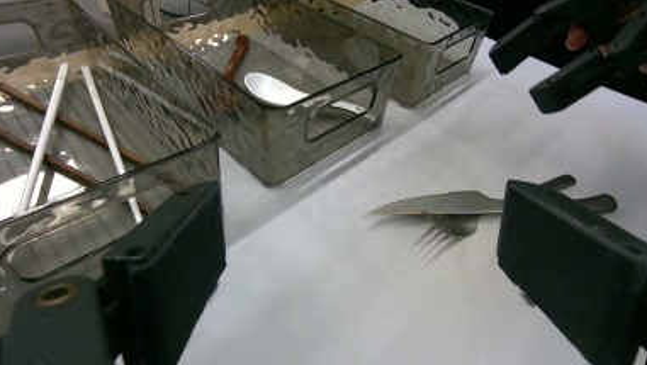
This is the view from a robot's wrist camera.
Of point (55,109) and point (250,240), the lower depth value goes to point (250,240).
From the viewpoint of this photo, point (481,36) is 0.436 metres away.
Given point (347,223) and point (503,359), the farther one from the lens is point (347,223).
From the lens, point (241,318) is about 0.223 metres away.
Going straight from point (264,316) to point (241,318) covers 0.013 metres.
